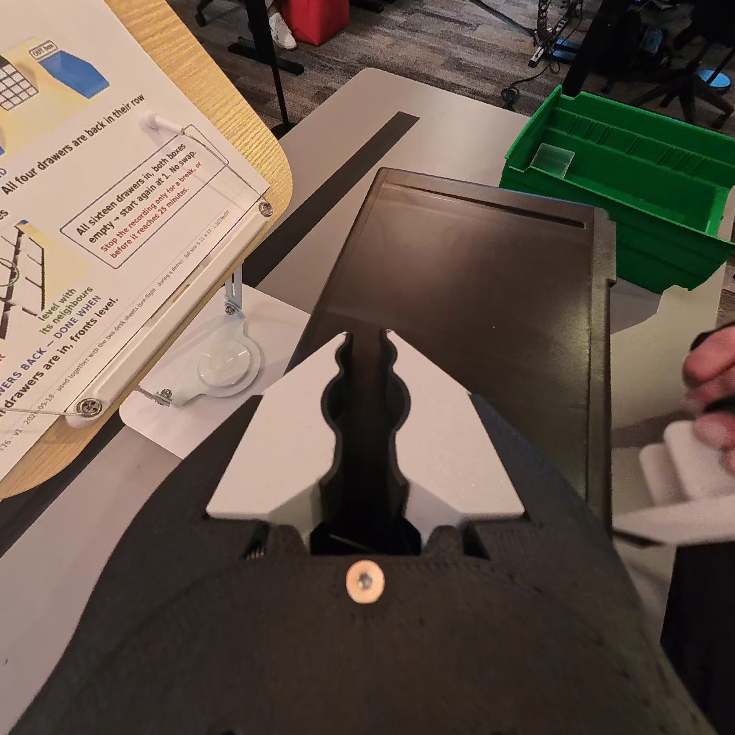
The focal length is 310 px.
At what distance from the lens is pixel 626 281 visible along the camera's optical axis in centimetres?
45.0

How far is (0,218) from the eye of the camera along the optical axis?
0.175m

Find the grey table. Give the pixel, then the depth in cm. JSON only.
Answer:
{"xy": [378, 119], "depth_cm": 60.8}

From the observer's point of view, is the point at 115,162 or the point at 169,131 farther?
the point at 169,131

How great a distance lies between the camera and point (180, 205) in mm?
230

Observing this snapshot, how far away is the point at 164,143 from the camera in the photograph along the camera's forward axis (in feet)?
0.740

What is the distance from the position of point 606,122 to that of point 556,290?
0.519m

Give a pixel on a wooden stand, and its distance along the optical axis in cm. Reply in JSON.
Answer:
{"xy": [274, 162], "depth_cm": 28.2}

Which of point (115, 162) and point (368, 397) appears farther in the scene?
point (115, 162)

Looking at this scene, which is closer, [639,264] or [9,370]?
[9,370]

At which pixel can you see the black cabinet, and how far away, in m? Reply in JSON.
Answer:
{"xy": [477, 278], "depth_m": 0.174}

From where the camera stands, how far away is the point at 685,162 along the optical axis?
45.7 cm

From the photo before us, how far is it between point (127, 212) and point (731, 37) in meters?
2.428

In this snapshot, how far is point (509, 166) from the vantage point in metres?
0.410

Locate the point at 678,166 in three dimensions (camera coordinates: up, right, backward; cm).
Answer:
(30.3, 46.8, -46.4)

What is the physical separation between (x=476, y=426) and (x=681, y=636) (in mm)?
410

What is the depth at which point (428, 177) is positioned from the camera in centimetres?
21.1

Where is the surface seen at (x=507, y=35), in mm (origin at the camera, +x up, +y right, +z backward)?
(2384, 1002, -2214)

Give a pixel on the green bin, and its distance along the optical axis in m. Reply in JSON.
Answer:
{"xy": [636, 222], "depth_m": 0.381}

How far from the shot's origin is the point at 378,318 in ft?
0.534

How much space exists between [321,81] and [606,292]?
8.204 ft
